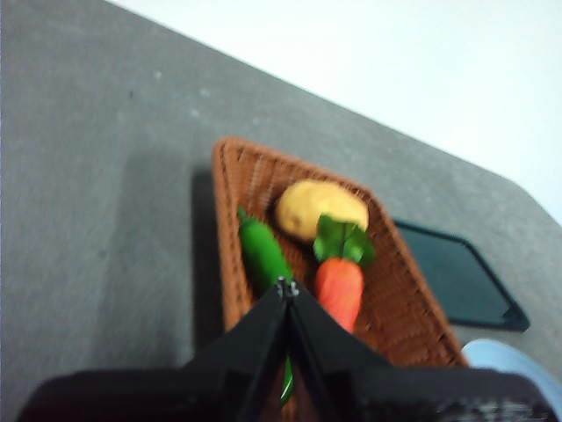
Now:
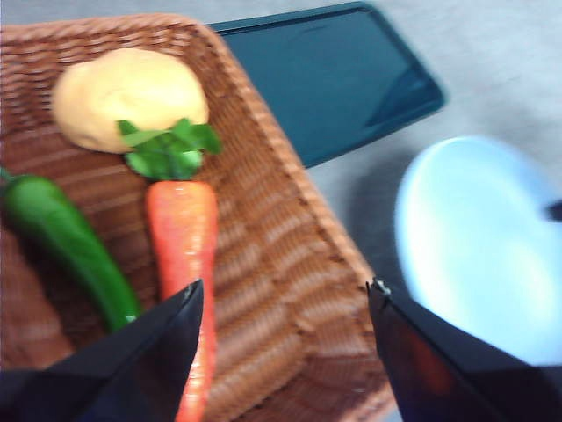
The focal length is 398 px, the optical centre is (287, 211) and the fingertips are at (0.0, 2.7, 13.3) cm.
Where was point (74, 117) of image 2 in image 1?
[296, 204]
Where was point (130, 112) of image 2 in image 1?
[331, 210]
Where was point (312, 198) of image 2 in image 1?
[438, 311]
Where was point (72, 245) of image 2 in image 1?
[275, 269]
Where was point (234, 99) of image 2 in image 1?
[384, 239]
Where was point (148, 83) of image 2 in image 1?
[345, 201]
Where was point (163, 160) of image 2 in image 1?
[337, 248]
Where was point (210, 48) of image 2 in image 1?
[376, 207]
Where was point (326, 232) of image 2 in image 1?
[446, 338]
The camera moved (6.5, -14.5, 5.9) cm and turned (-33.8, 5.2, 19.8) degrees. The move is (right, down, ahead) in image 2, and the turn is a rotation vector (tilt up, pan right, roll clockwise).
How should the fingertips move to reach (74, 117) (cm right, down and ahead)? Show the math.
Same point in image 1: (296, 204)
Lens distortion: small
Corrected for the turn = (296, 204) rotated by (33.8, -5.2, -19.8) degrees = (206, -57)
Disparity in y = -57 - 117 = -174 px
Pixels from centre = -57 - 211 = -268 px
Depth = (focal length × move down - pixels from centre × move ahead) / disparity = (398 × (-14.5) - (-268) × 5.9) / (-174) = (-5771 - (-1581.2)) / (-174) = -4189.8 / (-174) = 24.1 cm
Right of the camera = (x - centre x) × depth / focal length = (74 - 287) × 24.1 / 398 = -12.9 cm
Down from the camera = (y - centre y) × depth / focal length = (117 - 211) × 24.1 / 398 = -5.7 cm
From the fingertips = (right, down, depth) - fingertips = (-12.9, -5.7, 24.1) - (0.0, 2.7, 13.3) = (-12.9, -8.4, 10.8) cm
Between the fingers? no
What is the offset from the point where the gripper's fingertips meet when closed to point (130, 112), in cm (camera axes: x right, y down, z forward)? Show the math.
Same point in image 1: (331, 210)
Lens distortion: small
Corrected for the turn = (331, 210) rotated by (33.8, -5.2, -19.8) degrees = (249, -63)
Disparity in y = -63 - 112 = -175 px
Pixels from centre = -63 - 211 = -274 px
Depth = (focal length × move down - pixels from centre × move ahead) / disparity = (398 × (-14.5) - (-274) × 5.9) / (-175) = (-5771 - (-1616.6)) / (-175) = -4154.4 / (-175) = 23.7 cm
Right of the camera = (x - centre x) × depth / focal length = (130 - 287) × 23.7 / 398 = -9.3 cm
Down from the camera = (y - centre y) × depth / focal length = (112 - 211) × 23.7 / 398 = -5.9 cm
From the fingertips = (right, down, depth) - fingertips = (-9.3, -5.9, 23.7) - (0.0, 2.7, 13.3) = (-9.3, -8.6, 10.4) cm
Between the fingers? no
